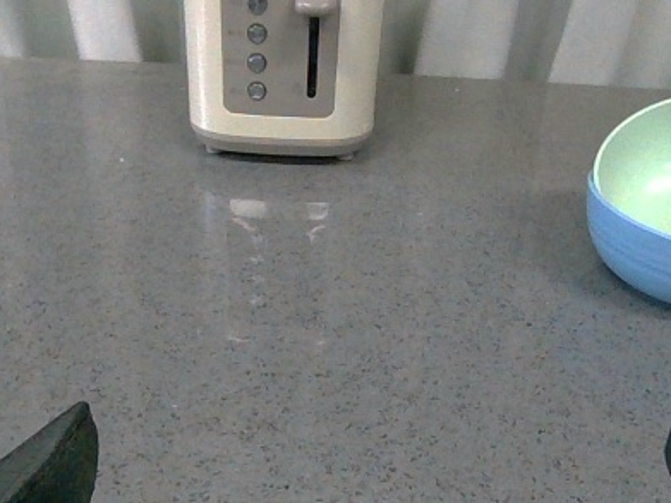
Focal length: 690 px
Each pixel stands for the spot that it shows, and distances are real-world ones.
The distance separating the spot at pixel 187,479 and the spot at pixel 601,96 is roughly 67.2 cm.
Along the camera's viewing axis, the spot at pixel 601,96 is 77.7 cm out.
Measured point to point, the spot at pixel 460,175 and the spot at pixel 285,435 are 32.2 cm apart.
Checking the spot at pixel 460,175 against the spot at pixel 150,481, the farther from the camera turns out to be the spot at pixel 460,175.
